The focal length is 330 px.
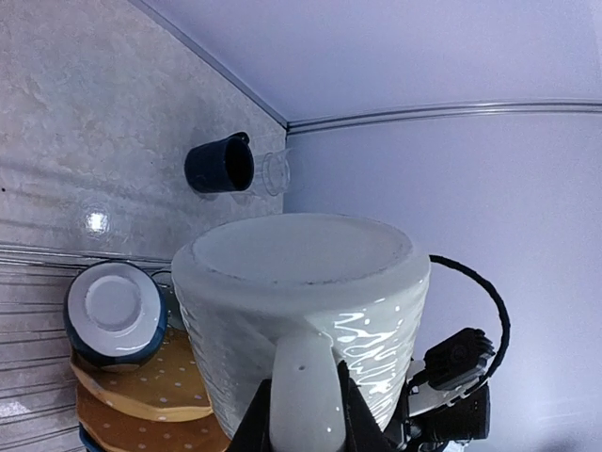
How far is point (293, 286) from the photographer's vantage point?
0.09m

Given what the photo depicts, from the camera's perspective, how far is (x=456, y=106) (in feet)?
2.53

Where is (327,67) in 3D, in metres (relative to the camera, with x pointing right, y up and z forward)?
(0.056, 0.345, 0.665)

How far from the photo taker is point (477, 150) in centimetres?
76.3

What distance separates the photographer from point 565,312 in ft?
2.04

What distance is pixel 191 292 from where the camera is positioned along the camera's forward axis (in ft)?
0.31

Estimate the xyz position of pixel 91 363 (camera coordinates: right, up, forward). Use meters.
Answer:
(-0.202, -0.132, 0.257)

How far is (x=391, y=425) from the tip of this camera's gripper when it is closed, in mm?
185

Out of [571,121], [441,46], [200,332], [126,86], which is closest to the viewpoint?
[200,332]

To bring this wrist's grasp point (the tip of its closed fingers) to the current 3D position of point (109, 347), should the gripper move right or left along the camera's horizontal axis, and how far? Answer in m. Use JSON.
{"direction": "left", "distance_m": 0.171}

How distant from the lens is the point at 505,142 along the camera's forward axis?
0.73m

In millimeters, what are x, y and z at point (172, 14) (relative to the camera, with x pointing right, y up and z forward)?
(-228, 373, 473)

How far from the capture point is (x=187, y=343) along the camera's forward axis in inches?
16.05

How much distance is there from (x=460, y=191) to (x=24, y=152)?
861 millimetres

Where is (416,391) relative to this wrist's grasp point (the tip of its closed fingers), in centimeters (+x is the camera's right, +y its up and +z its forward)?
(9.5, -8.8, 15.2)

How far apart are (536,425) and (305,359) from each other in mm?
930

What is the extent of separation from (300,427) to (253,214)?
0.68 metres

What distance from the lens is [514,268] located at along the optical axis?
2.267 feet

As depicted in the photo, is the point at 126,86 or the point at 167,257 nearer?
the point at 126,86

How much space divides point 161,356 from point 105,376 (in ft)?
0.30

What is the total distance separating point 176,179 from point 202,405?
0.36 metres

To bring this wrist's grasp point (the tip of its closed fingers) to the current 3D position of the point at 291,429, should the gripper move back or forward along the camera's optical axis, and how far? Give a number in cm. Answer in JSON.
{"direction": "back", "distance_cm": 3.4}

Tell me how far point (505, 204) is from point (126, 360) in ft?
2.72

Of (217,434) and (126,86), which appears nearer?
(217,434)

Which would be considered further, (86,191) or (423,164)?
(423,164)

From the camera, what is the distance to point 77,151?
336 millimetres

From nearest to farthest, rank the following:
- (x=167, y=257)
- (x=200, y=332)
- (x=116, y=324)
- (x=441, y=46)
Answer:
(x=200, y=332)
(x=116, y=324)
(x=167, y=257)
(x=441, y=46)
